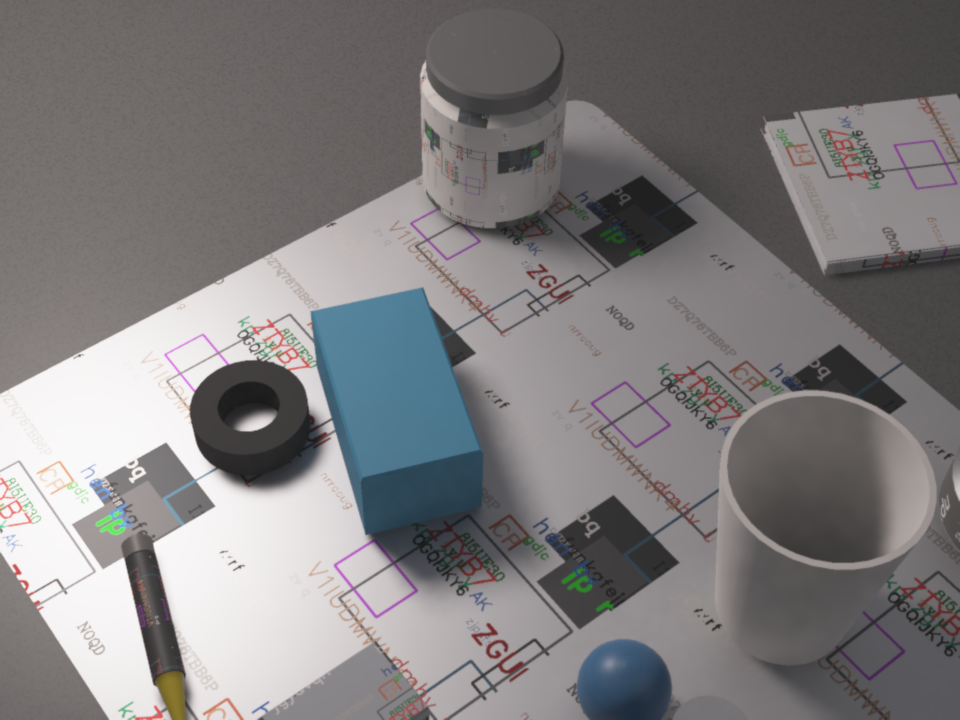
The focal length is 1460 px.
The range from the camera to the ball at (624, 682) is sixty-four centimetres.
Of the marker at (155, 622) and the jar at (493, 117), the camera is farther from the jar.
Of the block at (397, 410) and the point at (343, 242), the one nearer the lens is the block at (397, 410).
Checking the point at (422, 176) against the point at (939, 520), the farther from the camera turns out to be the point at (422, 176).
